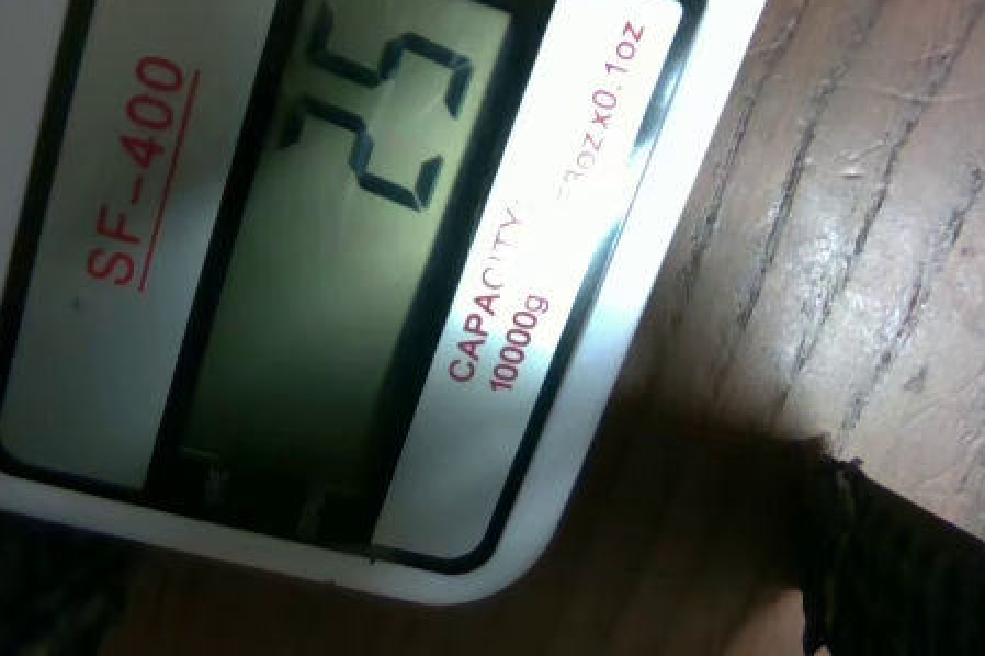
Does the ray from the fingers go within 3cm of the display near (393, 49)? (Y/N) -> N.
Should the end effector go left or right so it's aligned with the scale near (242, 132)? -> My answer: left.
